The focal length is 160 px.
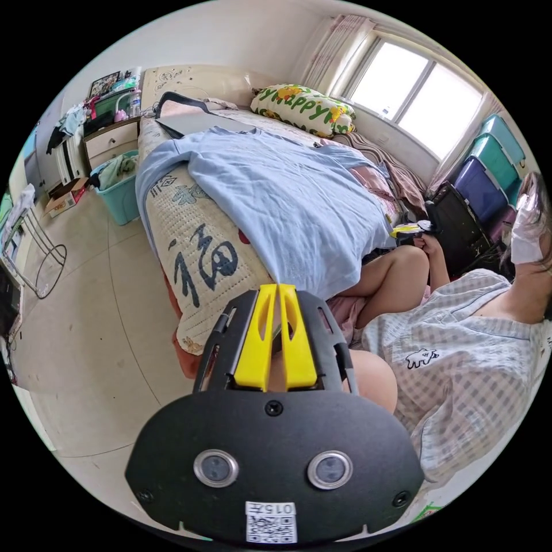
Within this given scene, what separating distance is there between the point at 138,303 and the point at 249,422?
2.486 feet

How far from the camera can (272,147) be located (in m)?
0.442

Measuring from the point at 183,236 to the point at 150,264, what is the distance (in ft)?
2.038

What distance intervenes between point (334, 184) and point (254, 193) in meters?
0.294

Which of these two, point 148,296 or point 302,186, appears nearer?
point 302,186

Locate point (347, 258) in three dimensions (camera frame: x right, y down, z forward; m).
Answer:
(0.112, -0.037, 0.248)

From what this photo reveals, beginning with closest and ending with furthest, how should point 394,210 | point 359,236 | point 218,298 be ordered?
point 218,298, point 359,236, point 394,210

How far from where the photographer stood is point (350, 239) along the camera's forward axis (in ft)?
0.932

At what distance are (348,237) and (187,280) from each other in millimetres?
279

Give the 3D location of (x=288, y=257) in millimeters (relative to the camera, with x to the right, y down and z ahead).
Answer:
(14, -31, 208)

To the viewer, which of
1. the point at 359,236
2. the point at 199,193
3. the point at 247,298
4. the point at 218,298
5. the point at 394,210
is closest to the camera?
the point at 247,298

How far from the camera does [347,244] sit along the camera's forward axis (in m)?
0.267

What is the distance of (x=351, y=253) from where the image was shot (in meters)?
0.258

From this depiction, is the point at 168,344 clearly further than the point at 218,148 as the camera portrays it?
Yes

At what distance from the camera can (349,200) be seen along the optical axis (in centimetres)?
37.6

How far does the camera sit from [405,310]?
0.391 meters

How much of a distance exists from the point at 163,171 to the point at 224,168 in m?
0.153

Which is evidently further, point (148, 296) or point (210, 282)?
point (148, 296)

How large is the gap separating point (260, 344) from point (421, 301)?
20.51 inches

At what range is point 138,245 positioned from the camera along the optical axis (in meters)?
0.637

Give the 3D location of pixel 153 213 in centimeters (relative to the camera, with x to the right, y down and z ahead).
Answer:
(-23.4, -12.7, 23.3)

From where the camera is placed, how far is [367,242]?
328 mm

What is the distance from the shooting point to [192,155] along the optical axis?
26.8 centimetres
